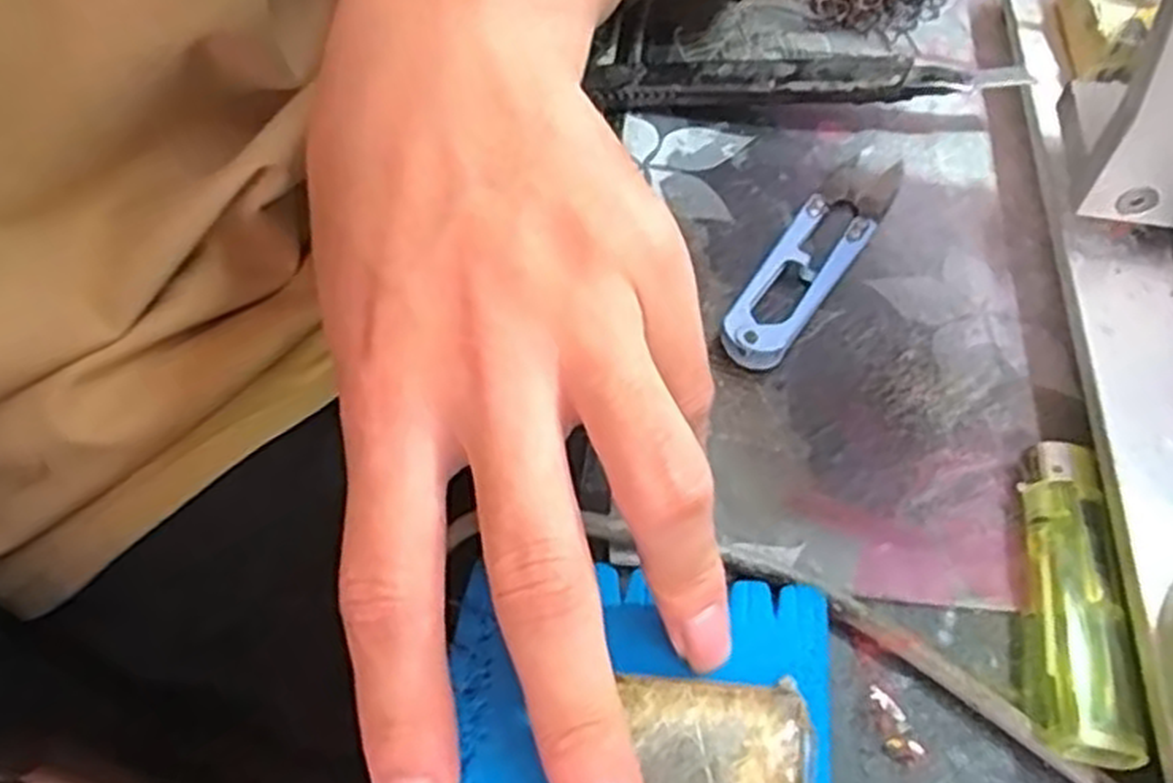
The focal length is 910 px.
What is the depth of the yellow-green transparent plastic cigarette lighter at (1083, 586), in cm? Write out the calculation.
Edges: (1041, 441), (1101, 770)
Physical size ≈ 7.8 cm
Apparent size = √((1101 − 1041)² + (770 − 441)²) = 334 px
Distance from the camera = focal length × physical size / apparent size = 910 × 7.8 / 334 = 21.3 cm
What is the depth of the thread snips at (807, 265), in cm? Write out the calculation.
Edges: (889, 154), (734, 364)
Physical size ≈ 7.8 cm
Apparent size = √((889 − 734)² + (364 − 154)²) = 261 px
Distance from the camera = focal length × physical size / apparent size = 910 × 7.8 / 261 = 27.2 cm
